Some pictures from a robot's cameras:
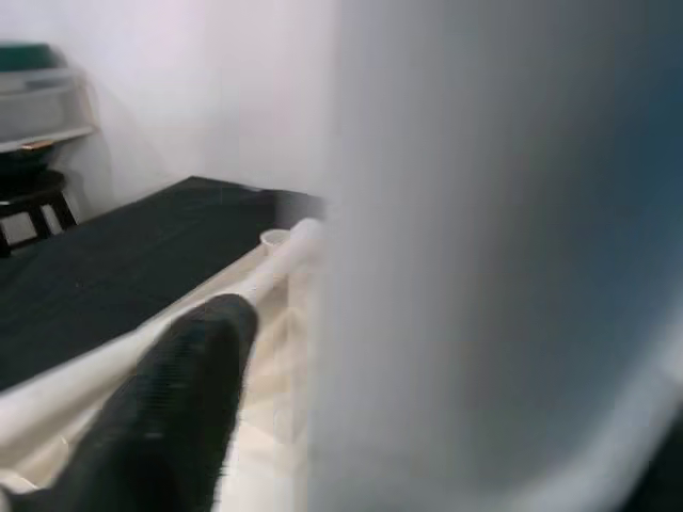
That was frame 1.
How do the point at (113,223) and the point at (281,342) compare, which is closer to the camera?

The point at (281,342) is closer.

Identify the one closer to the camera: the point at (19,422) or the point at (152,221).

The point at (19,422) is the nearer one.

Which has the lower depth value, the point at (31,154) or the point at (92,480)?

The point at (92,480) is in front.

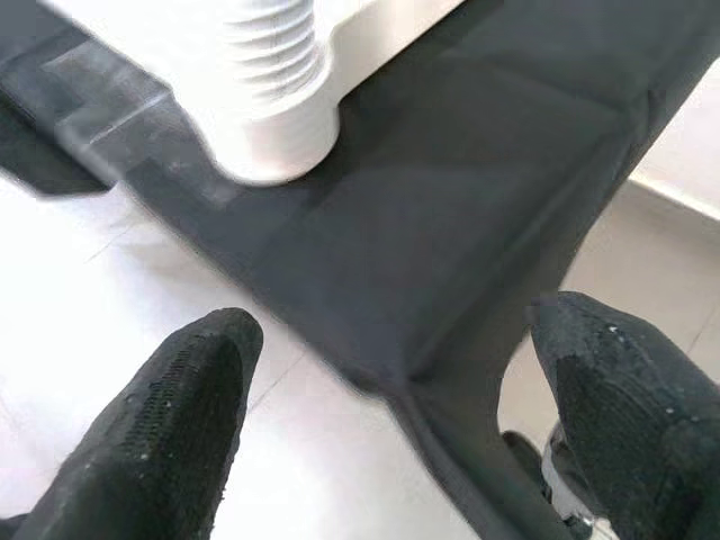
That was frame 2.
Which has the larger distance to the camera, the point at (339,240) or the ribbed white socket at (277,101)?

The point at (339,240).

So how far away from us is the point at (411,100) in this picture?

272 millimetres from the camera.

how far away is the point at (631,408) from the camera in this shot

The point at (631,408) sits about 67 millimetres away.

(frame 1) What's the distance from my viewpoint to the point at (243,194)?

It's roughly 894 millimetres from the lens.

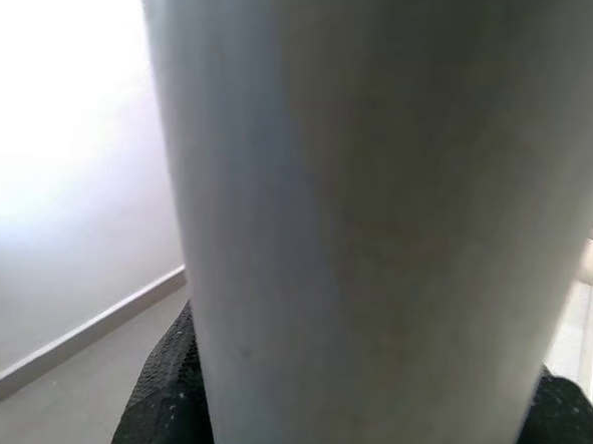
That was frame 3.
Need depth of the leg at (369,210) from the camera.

Depth: 51 millimetres.

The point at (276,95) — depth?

Approximately 49 millimetres.

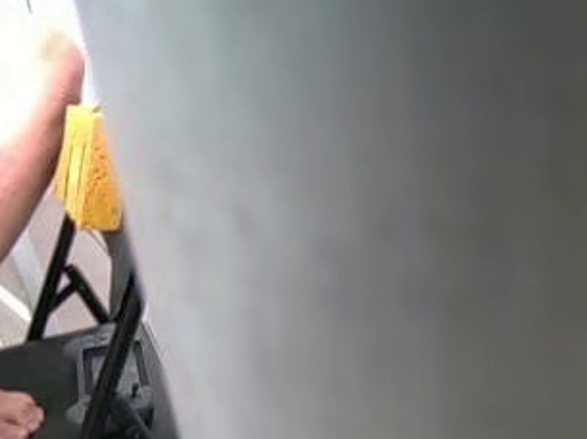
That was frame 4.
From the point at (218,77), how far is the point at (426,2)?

Close to 14 millimetres.

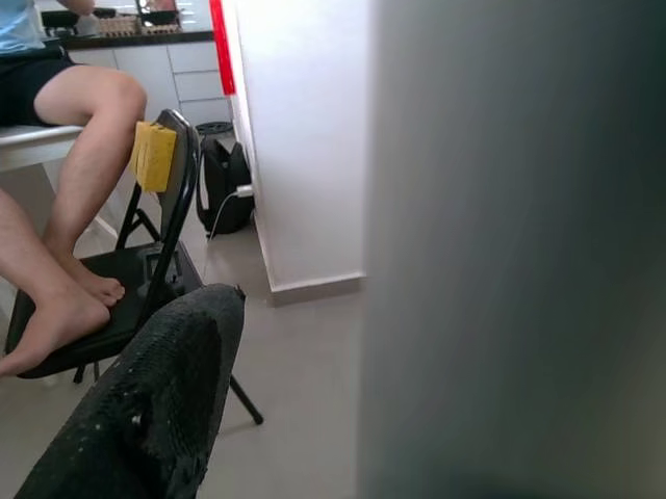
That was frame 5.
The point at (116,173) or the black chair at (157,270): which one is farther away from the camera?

The point at (116,173) is farther.

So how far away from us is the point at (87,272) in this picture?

Roughly 928 millimetres.

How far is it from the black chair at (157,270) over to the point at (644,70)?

Somewhere around 814 millimetres.

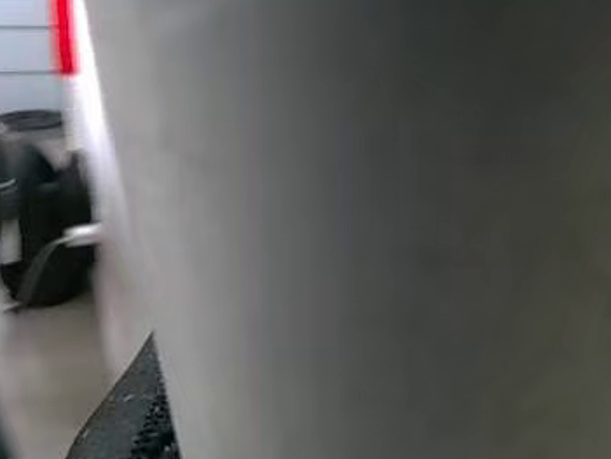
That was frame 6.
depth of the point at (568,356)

It's 53 millimetres away.

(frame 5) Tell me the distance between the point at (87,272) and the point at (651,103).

The distance is about 1028 millimetres.

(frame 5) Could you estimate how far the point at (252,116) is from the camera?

Depth: 1137 millimetres.

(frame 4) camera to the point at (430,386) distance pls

That's 50 millimetres.

